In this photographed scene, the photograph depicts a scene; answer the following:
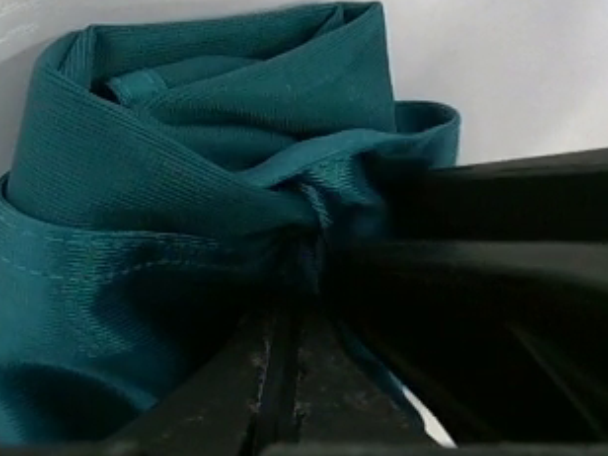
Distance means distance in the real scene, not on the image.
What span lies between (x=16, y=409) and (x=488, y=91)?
0.417ft

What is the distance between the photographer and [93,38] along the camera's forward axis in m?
0.119

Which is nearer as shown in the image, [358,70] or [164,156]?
[164,156]

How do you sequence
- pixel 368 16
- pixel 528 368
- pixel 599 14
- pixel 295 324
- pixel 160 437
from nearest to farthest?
pixel 160 437 < pixel 528 368 < pixel 295 324 < pixel 368 16 < pixel 599 14

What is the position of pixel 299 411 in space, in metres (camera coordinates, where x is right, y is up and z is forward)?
(-0.001, -0.020, 0.086)

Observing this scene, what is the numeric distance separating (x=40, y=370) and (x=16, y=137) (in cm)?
3.6

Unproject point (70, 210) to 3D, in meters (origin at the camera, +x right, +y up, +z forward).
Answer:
(-0.034, 0.003, 0.112)

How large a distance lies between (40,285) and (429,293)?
2.19 inches

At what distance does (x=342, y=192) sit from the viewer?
0.425 ft

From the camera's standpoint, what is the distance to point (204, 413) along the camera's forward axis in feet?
0.283

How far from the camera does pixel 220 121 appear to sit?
12.7cm

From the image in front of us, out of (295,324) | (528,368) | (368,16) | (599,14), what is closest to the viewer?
(528,368)

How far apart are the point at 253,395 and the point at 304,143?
0.052 m

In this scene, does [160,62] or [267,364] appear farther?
[160,62]

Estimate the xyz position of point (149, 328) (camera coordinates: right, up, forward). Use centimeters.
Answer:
(-2.4, -1.6, 12.0)

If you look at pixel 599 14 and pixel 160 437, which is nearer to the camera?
pixel 160 437

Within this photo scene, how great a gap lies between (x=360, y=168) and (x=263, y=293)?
0.088 ft

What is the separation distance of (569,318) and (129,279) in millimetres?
62

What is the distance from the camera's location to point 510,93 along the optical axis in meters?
0.192

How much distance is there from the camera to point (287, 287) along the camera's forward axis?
5.25 inches

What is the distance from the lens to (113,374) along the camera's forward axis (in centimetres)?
11.9

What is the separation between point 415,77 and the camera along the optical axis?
0.559ft

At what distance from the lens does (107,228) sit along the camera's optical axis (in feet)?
0.372
